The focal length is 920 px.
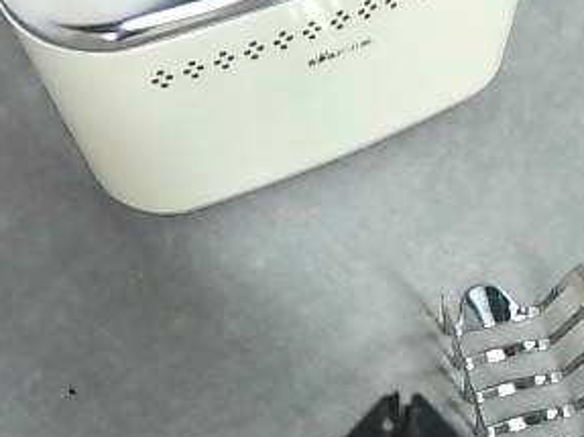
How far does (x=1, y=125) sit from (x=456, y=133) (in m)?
0.265

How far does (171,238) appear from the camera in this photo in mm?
525

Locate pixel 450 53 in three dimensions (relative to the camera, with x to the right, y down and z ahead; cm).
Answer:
(8.3, -8.6, 47.8)

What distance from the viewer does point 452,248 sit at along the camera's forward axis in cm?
51.3

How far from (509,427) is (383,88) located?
18.9cm

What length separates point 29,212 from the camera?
0.537 meters

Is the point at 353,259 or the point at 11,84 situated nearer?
the point at 353,259

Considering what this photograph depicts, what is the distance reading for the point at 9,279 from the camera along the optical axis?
1.708 ft

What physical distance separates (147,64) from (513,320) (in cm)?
23.8

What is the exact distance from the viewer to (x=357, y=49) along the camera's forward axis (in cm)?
43.2

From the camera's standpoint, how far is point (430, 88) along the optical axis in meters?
0.501

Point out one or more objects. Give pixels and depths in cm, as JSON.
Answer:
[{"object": "rack", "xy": [540, 383], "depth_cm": 47.7}]

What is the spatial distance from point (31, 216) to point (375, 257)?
0.630 feet

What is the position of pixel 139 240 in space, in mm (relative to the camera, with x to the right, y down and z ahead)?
(-84, 13, 526)

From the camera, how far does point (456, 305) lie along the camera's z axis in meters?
0.498

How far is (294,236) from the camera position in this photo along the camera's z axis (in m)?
0.522

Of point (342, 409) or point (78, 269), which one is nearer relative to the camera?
point (342, 409)

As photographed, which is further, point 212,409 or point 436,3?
point 212,409
